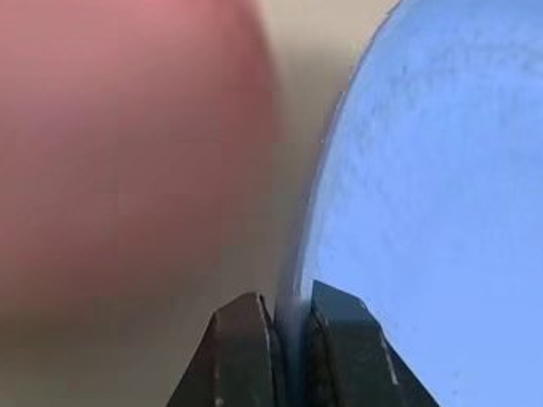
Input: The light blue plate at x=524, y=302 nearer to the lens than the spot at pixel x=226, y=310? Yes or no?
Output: no
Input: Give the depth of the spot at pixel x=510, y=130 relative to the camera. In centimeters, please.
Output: 16.5cm
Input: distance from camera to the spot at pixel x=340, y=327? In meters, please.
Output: 0.078m
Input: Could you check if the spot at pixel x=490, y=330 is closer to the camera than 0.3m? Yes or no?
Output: yes
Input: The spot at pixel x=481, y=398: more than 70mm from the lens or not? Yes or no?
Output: yes
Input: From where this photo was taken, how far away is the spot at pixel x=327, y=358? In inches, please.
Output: 2.9in
